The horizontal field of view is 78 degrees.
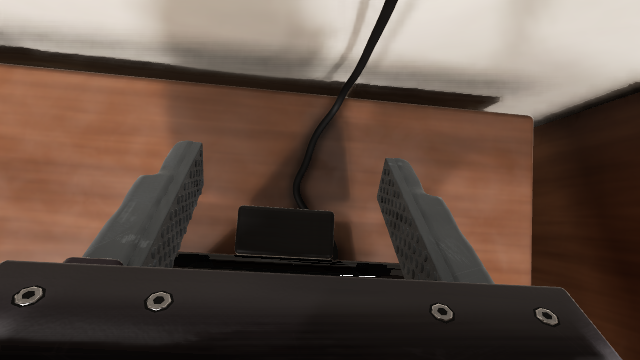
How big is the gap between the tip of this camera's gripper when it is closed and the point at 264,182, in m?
0.174

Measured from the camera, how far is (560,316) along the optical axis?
76 millimetres

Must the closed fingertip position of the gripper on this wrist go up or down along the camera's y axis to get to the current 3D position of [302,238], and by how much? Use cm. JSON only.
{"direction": "down", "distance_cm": 2.7}

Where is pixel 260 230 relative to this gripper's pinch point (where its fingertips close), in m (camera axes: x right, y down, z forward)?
(-0.013, 0.024, -0.004)

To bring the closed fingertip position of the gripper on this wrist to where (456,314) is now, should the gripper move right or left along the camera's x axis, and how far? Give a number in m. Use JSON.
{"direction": "right", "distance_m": 0.036}

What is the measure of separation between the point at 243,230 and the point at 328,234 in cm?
3.4

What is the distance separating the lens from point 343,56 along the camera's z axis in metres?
0.339

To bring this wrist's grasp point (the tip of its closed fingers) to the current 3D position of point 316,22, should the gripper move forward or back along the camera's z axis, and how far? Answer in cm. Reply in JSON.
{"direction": "forward", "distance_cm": 11.9}

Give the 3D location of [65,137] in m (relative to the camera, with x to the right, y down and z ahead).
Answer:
(-0.205, -0.034, 0.319)

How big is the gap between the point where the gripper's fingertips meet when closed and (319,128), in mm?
178

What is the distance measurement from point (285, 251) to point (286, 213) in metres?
0.015

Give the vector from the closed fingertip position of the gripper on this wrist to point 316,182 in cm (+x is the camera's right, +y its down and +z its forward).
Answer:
(0.8, 0.6, 17.5)

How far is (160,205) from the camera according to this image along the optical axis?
0.114 m

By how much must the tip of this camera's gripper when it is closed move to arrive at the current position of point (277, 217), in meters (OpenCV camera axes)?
(-0.007, 0.019, -0.002)

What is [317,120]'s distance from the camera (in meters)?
0.344

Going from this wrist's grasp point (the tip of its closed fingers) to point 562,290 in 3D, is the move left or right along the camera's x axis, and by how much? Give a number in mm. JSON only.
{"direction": "right", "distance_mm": 61}

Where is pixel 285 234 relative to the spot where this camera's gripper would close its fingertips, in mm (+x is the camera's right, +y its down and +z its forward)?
(-3, 26, -3)

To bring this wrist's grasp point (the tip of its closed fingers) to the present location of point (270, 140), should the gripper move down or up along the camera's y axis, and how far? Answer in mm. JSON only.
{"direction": "up", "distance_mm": 30}

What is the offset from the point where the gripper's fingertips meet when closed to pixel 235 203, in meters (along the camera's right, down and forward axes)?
(-0.060, 0.023, 0.166)
